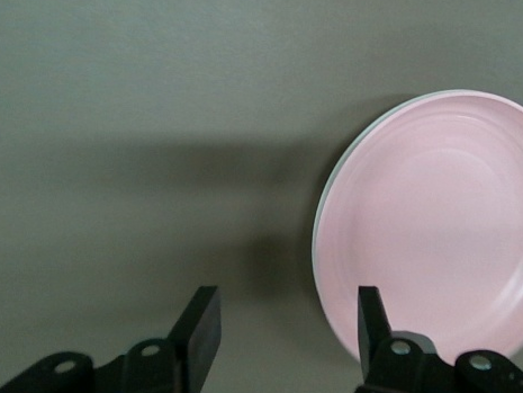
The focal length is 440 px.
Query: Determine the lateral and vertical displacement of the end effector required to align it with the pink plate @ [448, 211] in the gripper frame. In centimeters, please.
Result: Slide 10.5 centimeters right and 0.1 centimeters up.
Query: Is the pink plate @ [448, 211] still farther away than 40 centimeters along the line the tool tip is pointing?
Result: No
